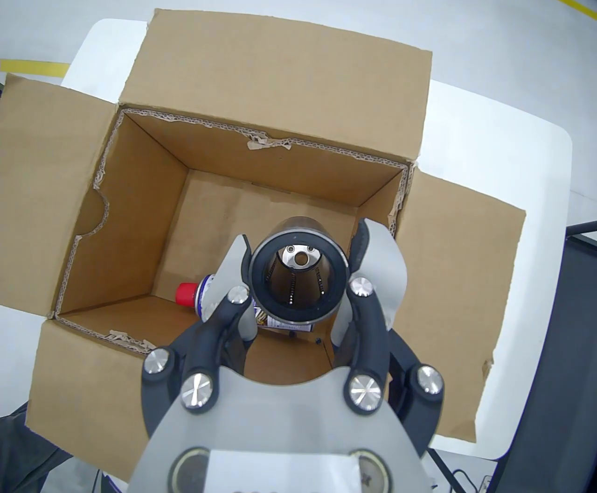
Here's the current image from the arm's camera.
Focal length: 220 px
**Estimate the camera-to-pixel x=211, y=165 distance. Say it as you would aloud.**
thirty-three centimetres

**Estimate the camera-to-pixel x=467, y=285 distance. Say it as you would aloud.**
twenty centimetres

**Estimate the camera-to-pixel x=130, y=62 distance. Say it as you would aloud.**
forty centimetres

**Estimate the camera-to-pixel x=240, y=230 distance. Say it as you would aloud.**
thirty-six centimetres

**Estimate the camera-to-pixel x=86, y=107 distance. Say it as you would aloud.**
twenty-one centimetres

